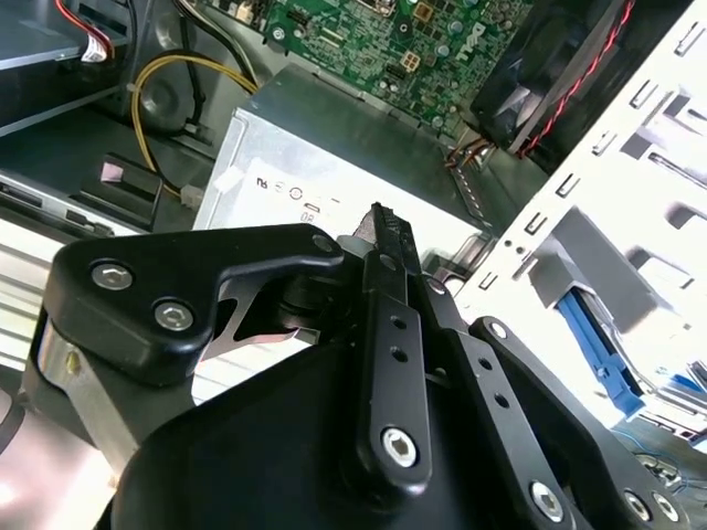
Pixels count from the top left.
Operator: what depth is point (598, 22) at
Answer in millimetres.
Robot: Roughly 171 mm.
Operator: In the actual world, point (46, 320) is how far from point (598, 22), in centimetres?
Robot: Looks like 20.7 cm.
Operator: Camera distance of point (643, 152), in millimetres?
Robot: Looks like 326 mm.
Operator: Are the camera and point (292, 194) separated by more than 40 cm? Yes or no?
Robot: no
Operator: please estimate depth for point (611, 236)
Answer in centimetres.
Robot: 38.7 cm.
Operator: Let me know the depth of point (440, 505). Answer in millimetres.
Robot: 65 mm from the camera.
